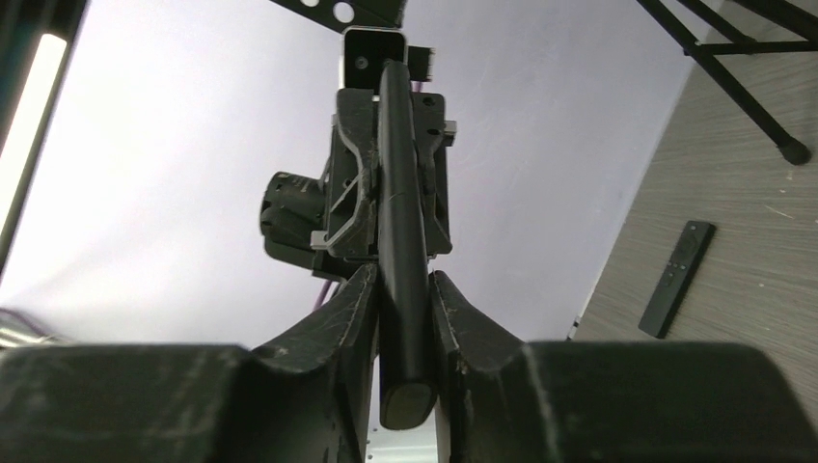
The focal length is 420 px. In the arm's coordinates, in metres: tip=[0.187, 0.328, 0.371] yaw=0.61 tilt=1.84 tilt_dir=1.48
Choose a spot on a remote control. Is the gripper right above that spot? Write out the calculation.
Remote control: pixel (402, 241)
Where the gripper would land: right of the image
Offset right in the image: about 0.015 m (as if seen from straight overhead; perspective puts the point's pixel left of the landing spot)
Offset up in the image: about -0.014 m
Image right, in the arm's axes = (cos(yaw), sin(yaw)) = (cos(0.61), sin(0.61)) = (0.820, 0.573)
Image up, in the arm's axes = (-sin(yaw), cos(yaw)) = (-0.573, 0.820)
Move = offset right * image right + offset up * image up = 0.015 * (0.820, 0.573) + (-0.014) * (-0.573, 0.820) = (0.020, -0.003) m
New position = tip + move = (0.187, 0.328) + (0.020, -0.003) = (0.207, 0.325) m
Length of the move = sqrt(0.020^2 + (-0.003)^2) = 0.02022 m
Lined up (within 0.02 m)? 0.02022 >= 0.02, so no
